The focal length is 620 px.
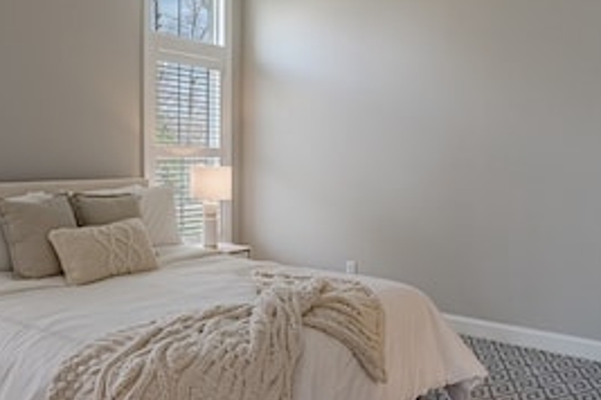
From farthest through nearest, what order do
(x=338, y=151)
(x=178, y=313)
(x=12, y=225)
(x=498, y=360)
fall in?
(x=338, y=151), (x=498, y=360), (x=12, y=225), (x=178, y=313)

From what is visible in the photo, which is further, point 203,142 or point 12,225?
point 203,142

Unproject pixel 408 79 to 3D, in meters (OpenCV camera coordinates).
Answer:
(0.78, -0.94, 4.87)

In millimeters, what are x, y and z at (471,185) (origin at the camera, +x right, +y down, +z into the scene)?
(1176, -123, 4680)

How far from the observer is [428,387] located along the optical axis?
3.07 meters

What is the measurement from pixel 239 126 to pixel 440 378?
3.27 m

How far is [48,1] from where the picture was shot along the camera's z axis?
398 centimetres

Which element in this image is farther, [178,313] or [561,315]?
[561,315]

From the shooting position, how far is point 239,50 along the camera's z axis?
5.69 meters

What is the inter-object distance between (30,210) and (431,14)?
3.23 m

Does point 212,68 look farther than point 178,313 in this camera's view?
Yes

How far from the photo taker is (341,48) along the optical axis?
5.17 meters

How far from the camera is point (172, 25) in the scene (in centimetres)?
507

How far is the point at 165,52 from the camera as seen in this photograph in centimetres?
493

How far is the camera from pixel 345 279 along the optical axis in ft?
10.1

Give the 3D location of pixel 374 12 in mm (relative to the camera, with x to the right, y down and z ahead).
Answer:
(551, -1509, 4981)

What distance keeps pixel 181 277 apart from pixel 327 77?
2.70m

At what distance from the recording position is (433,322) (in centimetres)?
315

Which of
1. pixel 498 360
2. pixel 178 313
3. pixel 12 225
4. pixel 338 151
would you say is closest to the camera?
pixel 178 313

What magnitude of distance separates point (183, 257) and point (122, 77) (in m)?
1.71

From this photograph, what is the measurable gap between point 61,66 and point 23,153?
70 centimetres

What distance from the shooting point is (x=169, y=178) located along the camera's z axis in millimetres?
5104

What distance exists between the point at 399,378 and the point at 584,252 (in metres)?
2.08
